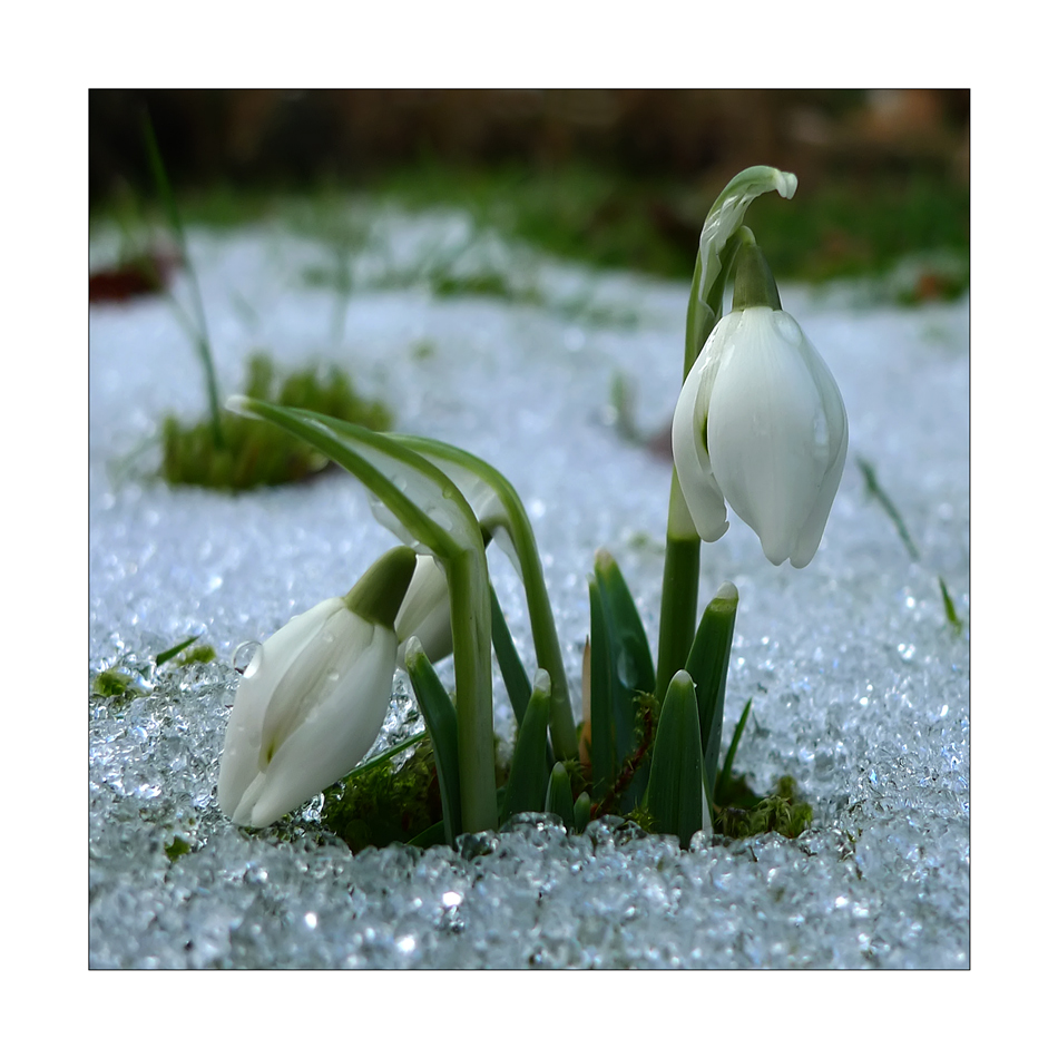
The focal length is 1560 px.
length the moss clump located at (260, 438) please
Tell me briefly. Probably 4.5 cm.
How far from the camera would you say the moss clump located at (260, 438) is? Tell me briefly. Looks like 30.6 cm.
